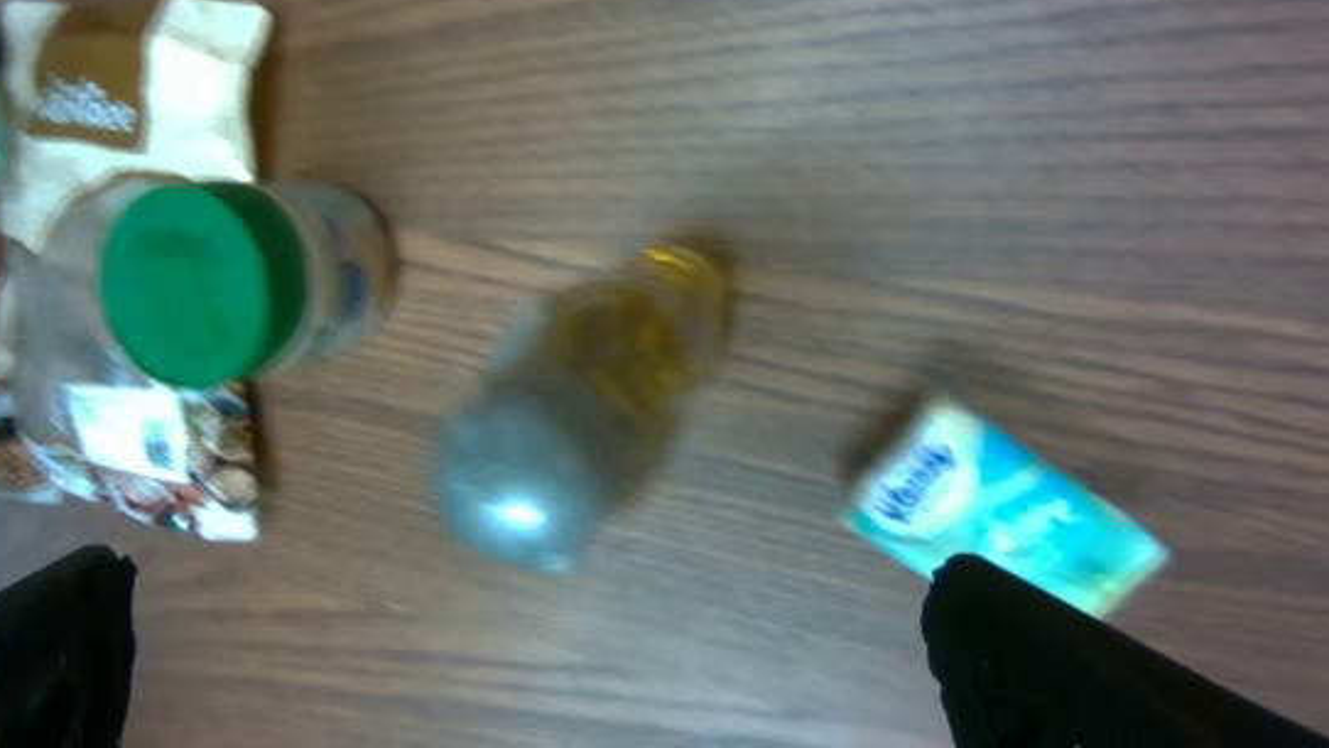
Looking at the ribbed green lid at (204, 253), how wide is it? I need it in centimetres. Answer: My estimate is 6.8 cm.
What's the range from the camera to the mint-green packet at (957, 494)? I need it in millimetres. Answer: The depth is 239 mm.
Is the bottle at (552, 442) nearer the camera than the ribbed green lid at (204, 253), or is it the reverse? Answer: The bottle is nearer the lens.
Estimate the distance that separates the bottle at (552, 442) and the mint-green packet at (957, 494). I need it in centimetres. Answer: I get 16.7 cm.
